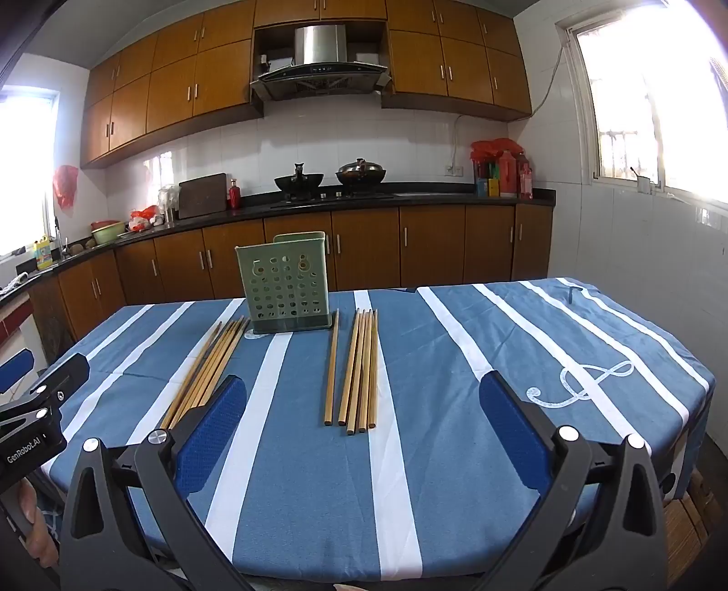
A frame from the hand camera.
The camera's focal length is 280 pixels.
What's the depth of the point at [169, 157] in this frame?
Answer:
165.1 centimeters
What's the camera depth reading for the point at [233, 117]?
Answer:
152.0 centimeters
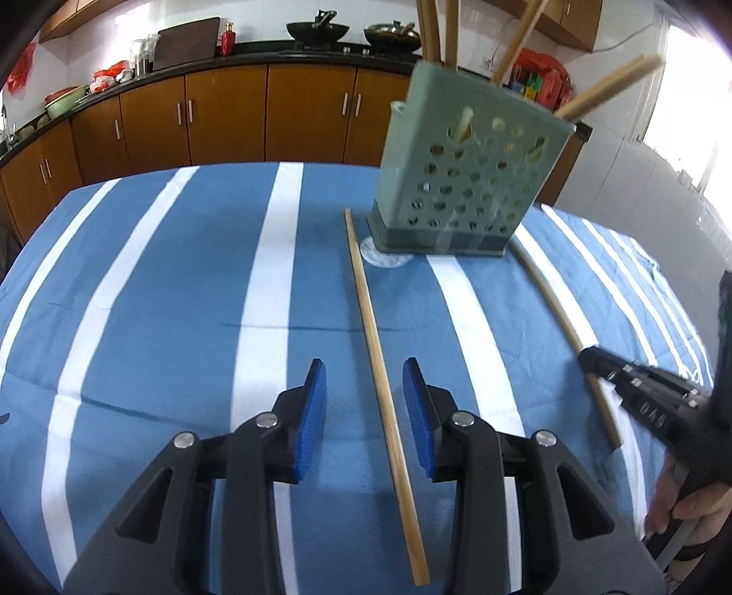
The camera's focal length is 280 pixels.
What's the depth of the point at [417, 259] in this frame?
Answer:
21.5 centimeters
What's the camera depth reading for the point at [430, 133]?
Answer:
14.2 centimeters
